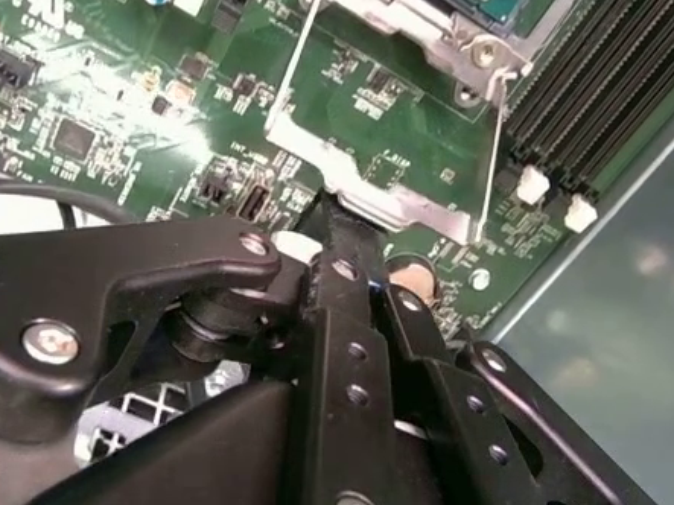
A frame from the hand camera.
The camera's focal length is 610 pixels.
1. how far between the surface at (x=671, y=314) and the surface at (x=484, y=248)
6.2 cm
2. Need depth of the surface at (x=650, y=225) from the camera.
19.3 cm
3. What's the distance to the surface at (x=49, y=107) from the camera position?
18.0 cm
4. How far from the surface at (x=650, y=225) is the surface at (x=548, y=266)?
3.9 cm
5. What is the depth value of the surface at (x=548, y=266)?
22.3 cm
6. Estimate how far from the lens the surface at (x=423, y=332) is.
12.0 cm
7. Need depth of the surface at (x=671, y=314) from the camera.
19.6 cm
